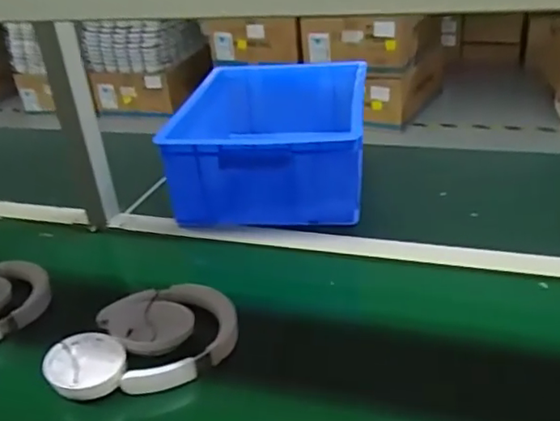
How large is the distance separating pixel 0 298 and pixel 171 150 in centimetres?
30.1

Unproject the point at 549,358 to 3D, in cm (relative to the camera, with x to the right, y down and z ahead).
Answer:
(39.2, 21.5, 85.0)

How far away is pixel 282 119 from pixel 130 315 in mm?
588

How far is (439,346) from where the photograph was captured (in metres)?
0.925

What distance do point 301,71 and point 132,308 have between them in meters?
0.628

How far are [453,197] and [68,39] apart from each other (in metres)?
0.621

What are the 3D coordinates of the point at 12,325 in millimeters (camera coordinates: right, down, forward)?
(-334, 143, 729)

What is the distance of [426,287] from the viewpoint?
93.6 centimetres

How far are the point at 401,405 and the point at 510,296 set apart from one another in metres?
0.240

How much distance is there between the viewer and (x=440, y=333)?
92.6 cm

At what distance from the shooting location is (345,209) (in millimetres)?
872

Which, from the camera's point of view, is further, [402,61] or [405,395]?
[402,61]

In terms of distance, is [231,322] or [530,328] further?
[530,328]

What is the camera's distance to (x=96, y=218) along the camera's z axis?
3.018 feet

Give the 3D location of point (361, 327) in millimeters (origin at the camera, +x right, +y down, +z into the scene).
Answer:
(133, 192, 956)

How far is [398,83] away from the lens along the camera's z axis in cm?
285.4

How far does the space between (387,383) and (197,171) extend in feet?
1.484

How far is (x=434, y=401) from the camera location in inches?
36.09

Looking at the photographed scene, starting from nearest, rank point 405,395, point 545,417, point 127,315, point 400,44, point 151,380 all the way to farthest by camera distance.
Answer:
point 151,380 → point 127,315 → point 545,417 → point 405,395 → point 400,44

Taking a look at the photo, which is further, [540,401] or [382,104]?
[382,104]

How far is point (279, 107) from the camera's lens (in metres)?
1.165

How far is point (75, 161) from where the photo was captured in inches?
34.38

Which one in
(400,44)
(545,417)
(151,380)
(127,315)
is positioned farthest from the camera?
(400,44)
